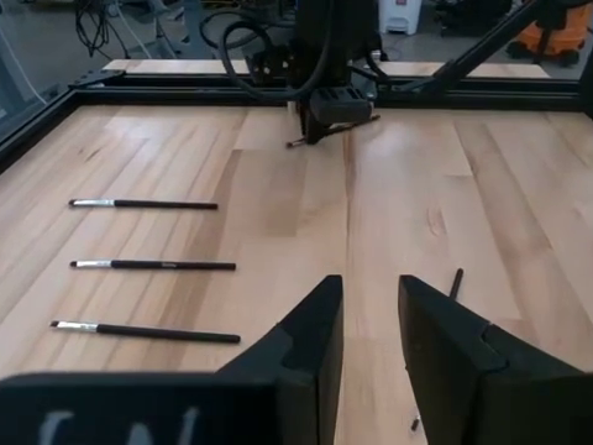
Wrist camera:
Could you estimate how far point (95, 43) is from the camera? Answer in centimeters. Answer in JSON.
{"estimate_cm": 173.5}
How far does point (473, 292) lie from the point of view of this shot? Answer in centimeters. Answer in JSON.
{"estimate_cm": 30.1}
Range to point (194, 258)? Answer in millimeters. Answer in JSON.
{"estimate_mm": 351}
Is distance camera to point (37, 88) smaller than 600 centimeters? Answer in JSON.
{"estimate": true}
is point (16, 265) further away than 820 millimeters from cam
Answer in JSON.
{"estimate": false}
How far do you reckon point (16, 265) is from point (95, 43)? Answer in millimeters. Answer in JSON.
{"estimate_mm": 1686}
